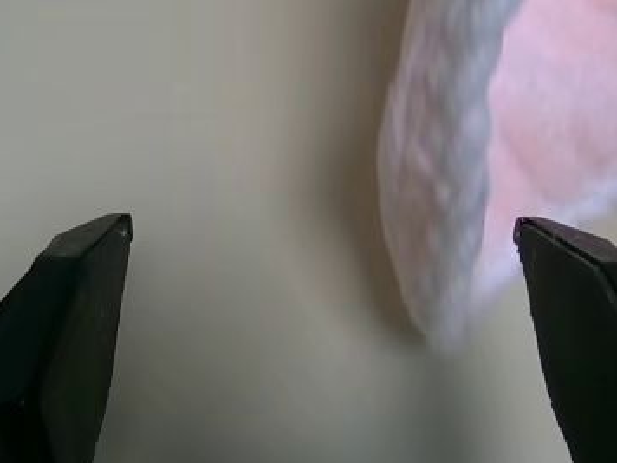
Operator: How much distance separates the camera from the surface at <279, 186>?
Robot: around 0.179 m
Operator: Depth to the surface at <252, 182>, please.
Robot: around 0.179 m
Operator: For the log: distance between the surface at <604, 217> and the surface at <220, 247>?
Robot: around 0.096 m
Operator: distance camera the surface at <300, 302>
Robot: around 0.166 m
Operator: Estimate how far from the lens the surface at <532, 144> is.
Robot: around 0.163 m
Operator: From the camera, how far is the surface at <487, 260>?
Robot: around 0.162 m
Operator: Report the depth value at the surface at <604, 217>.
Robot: around 0.176 m
